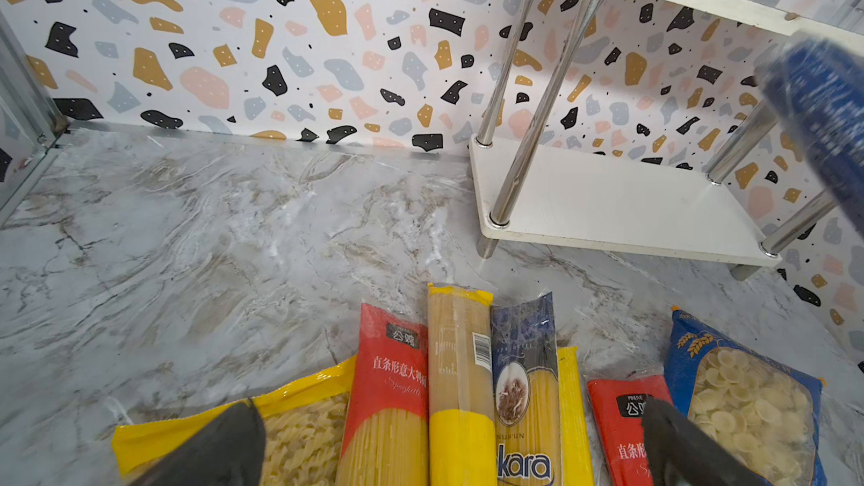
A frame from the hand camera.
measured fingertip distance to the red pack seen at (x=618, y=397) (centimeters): 36.4
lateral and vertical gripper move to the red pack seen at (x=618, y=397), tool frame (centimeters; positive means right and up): [17.1, -24.6]
